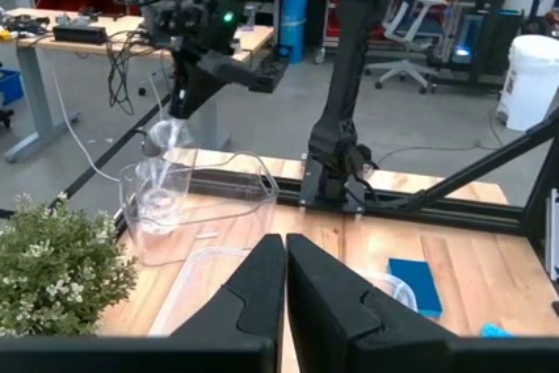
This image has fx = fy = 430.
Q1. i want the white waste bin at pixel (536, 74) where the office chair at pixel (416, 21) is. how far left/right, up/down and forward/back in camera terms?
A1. 22.1 in to the left, 24.0 in up and 26.2 in forward

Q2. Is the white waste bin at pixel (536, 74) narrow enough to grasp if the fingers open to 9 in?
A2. No

